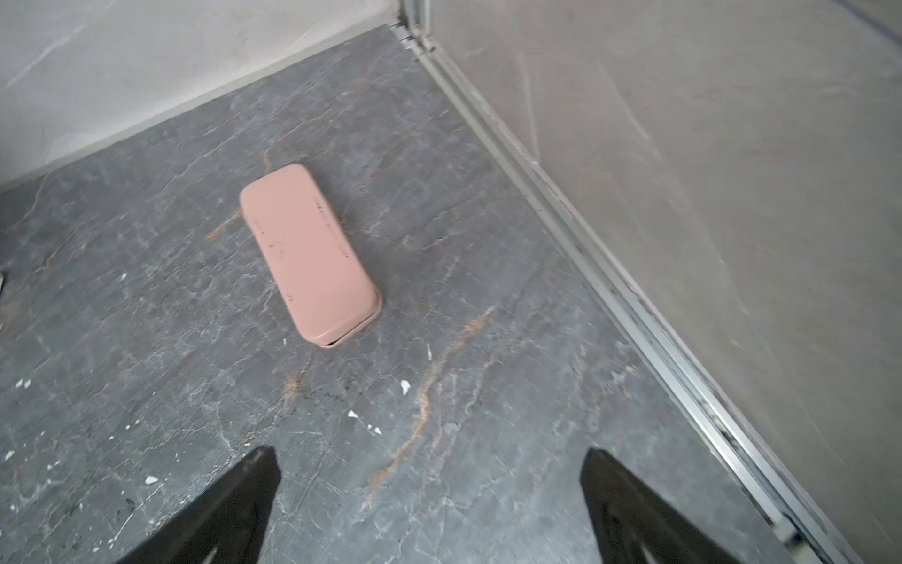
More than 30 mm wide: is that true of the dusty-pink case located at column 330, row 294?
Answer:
Yes.
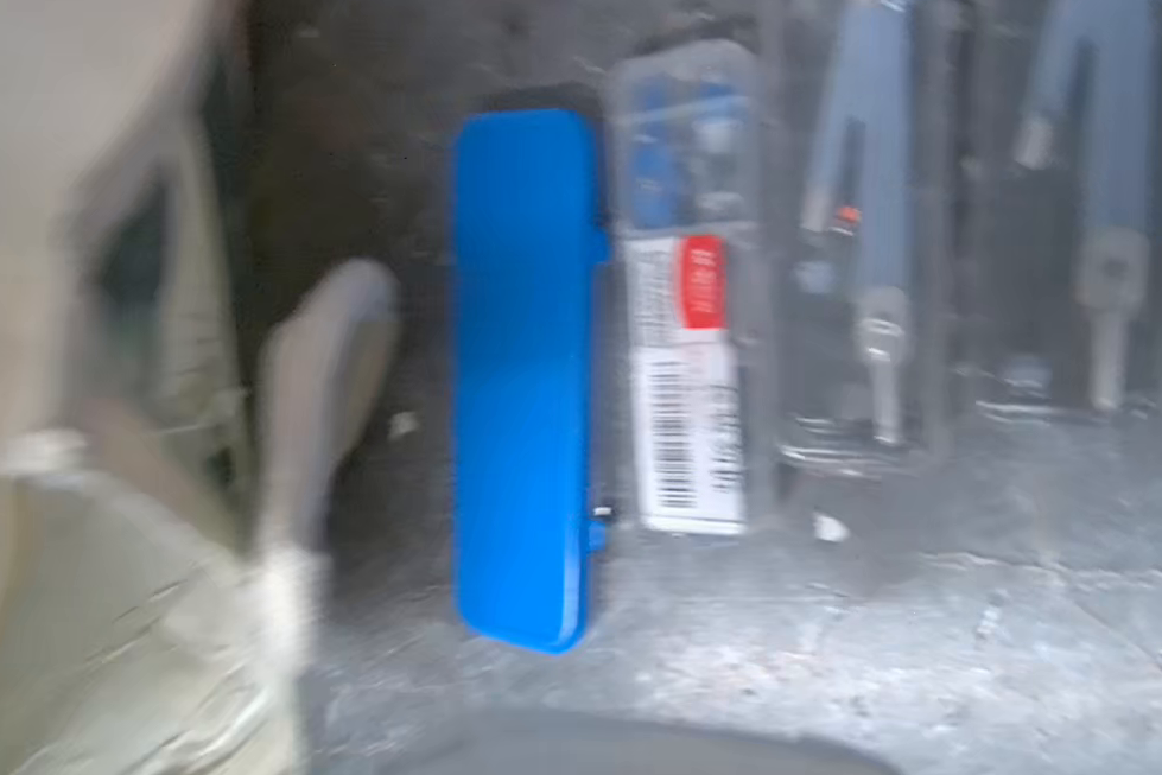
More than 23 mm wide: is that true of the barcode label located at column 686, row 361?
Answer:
Yes.
